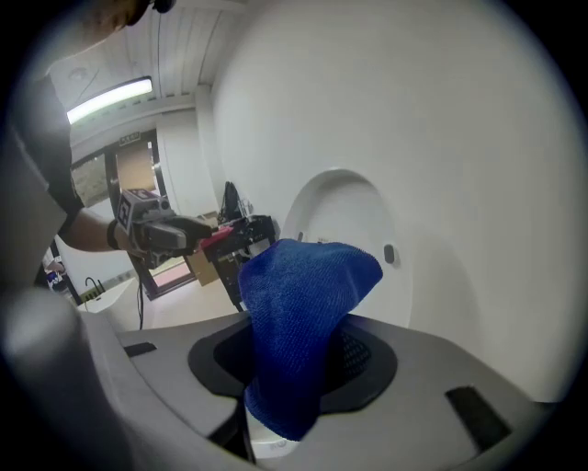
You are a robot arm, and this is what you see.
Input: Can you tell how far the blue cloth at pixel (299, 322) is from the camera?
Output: About 6.7 centimeters.
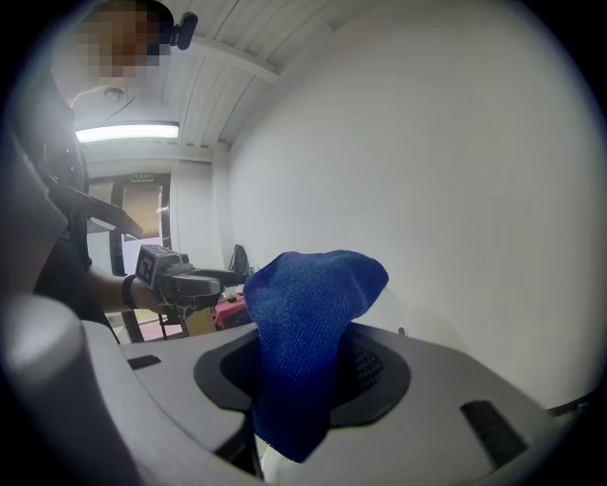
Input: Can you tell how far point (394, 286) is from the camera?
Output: About 50.9 centimeters.
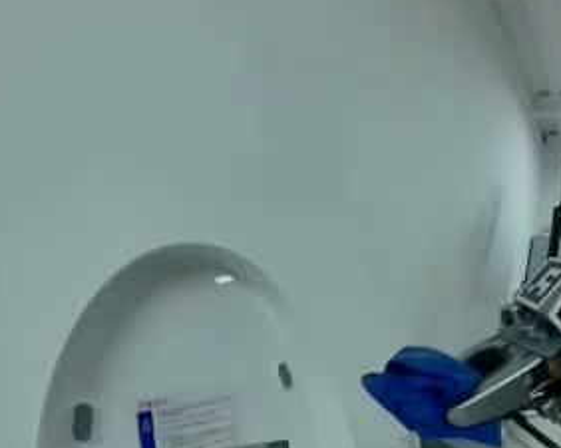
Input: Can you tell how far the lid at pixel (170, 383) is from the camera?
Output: About 32.0 centimeters.
